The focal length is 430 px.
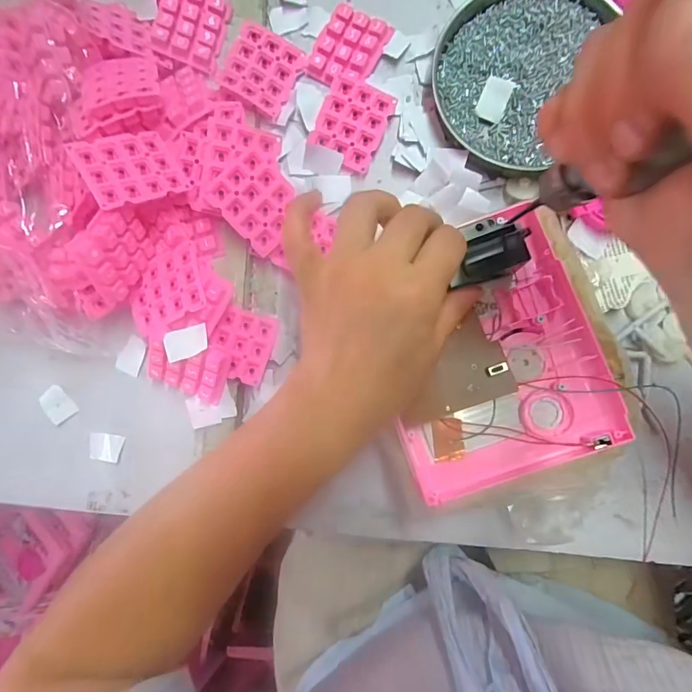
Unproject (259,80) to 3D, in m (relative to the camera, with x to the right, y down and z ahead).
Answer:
(-0.065, -0.200, 0.324)

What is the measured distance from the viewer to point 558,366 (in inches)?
10.99

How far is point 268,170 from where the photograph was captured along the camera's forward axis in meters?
0.302

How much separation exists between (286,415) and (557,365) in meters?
0.177

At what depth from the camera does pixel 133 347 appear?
0.333 metres

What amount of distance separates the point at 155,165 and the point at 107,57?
10.1 cm

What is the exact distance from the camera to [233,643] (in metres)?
0.803

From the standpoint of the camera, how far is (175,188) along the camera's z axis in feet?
0.960

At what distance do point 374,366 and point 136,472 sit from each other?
0.737 ft

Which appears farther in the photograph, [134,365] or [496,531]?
[134,365]

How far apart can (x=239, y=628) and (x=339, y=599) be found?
0.580 meters

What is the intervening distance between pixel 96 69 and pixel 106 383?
22.6cm

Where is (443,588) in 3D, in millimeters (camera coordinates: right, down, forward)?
(63, 156, 278)

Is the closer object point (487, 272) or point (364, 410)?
point (364, 410)

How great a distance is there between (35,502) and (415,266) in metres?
0.347

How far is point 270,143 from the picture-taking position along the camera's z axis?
1.007 ft

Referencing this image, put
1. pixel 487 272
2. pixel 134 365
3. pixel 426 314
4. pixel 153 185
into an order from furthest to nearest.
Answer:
pixel 134 365
pixel 153 185
pixel 487 272
pixel 426 314

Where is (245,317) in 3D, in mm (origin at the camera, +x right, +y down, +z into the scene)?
(-73, -20, 313)

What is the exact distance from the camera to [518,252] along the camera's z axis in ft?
0.828

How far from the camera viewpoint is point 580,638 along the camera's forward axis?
9.37 inches

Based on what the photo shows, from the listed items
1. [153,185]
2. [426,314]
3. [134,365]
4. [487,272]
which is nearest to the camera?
[426,314]

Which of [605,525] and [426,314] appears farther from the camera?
[605,525]

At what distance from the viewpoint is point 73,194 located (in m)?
0.300
